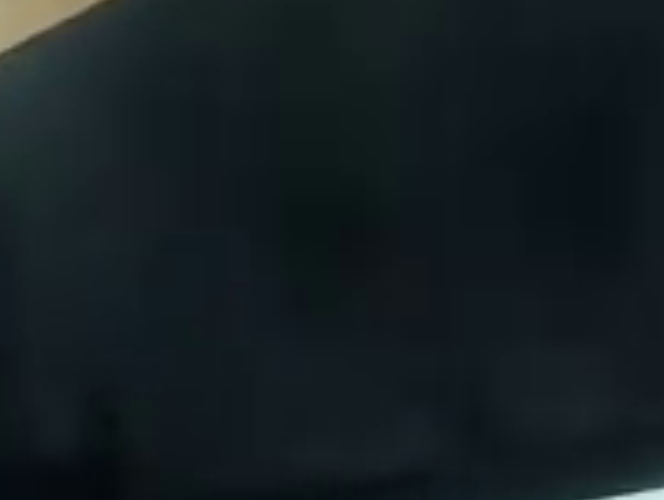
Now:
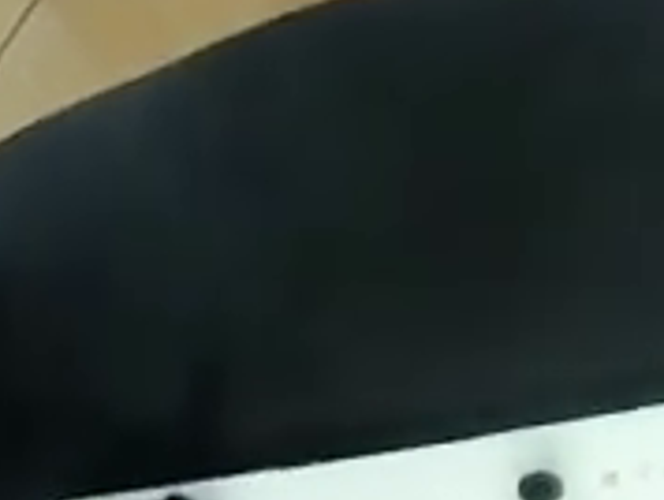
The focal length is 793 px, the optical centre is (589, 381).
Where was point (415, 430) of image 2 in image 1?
out of view
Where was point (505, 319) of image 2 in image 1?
[502, 351]
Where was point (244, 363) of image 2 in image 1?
[159, 404]
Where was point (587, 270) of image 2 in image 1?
[616, 284]
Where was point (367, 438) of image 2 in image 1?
out of view
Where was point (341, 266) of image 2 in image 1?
[280, 275]
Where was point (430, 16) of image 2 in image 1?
out of view
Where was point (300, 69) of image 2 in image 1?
[237, 14]
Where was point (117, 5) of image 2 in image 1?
out of view
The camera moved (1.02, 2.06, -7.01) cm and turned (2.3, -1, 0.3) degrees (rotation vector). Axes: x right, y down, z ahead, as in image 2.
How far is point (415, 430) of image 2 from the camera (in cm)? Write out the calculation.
Match in image 1: out of view, so can't triangulate
Depth ≈ 25.1 cm
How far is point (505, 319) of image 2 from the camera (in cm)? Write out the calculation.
Match in image 1: (502, 351)
Lens distortion: small
With the camera's turn undone = (502, 351) rotated by (-2.3, 1, -0.3) degrees = (516, 383)
Parallax in y = 383 − 319 = 64 px
Pixels from centre = 383 − 381 = 2 px
Depth = (focal length × move down − pixels from centre × move ahead) ÷ parallax = (793 × 2.06 − 2 × (-7.01)) ÷ 64 = (1633.58 − (-14.02)) ÷ 64 = 1647.6 ÷ 64 = 25.7 cm
